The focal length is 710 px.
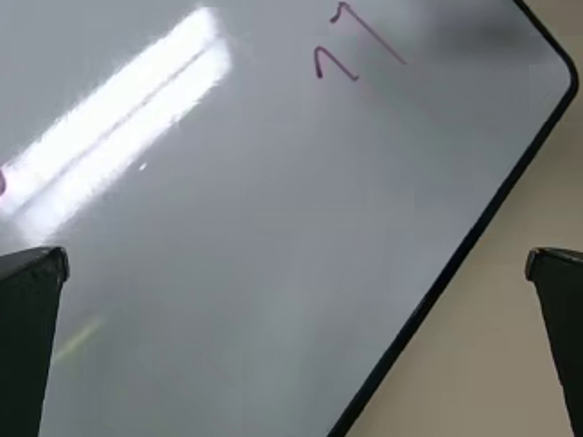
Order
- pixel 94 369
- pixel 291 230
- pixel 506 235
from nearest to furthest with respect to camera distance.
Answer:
pixel 94 369 < pixel 291 230 < pixel 506 235

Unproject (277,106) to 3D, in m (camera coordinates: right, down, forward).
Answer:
(-0.005, -0.037, 0.232)

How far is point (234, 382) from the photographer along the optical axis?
0.649ft

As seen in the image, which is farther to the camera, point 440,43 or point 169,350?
point 440,43

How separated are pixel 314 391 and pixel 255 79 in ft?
0.330

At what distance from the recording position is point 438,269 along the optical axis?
0.803 ft

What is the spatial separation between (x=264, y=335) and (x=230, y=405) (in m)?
0.023

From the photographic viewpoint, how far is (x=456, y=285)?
257mm

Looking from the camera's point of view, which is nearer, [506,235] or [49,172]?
[49,172]

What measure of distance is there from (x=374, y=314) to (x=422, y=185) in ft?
0.175

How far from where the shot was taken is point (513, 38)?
301 mm

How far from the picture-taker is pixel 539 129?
0.291 m

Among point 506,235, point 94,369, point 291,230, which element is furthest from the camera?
point 506,235

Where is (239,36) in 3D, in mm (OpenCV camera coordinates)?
(-17, -60, 234)

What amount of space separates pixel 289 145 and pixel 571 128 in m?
0.146

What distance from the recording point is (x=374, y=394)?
22.7 cm

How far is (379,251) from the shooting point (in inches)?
9.25

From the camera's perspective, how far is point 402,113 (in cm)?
25.8

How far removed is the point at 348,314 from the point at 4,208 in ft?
0.349

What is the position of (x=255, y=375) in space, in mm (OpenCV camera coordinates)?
(-10, 45, 202)

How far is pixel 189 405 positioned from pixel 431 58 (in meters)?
0.161

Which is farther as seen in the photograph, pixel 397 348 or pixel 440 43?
pixel 440 43

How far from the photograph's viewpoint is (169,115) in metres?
0.212
